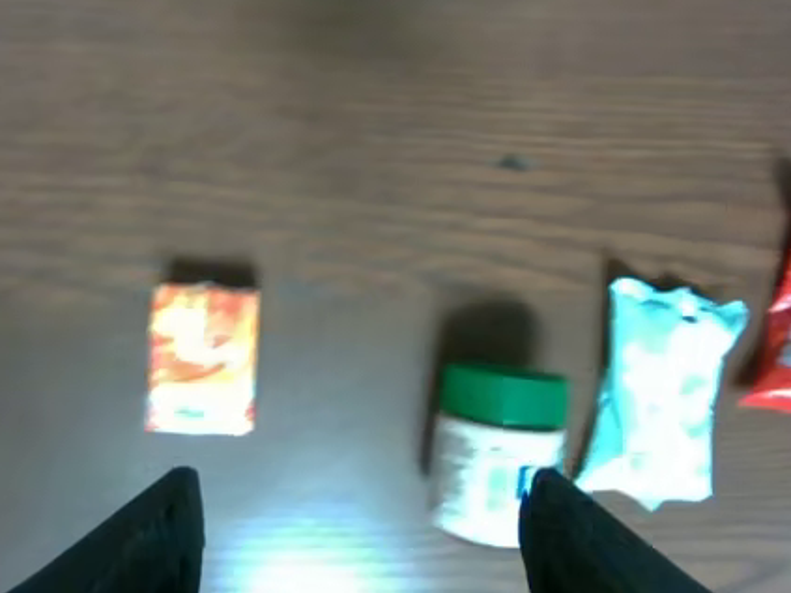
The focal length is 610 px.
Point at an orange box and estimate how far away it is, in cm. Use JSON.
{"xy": [201, 313], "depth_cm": 30.7}
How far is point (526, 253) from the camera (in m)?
0.36
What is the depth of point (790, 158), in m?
0.38
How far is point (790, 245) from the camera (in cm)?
38.4
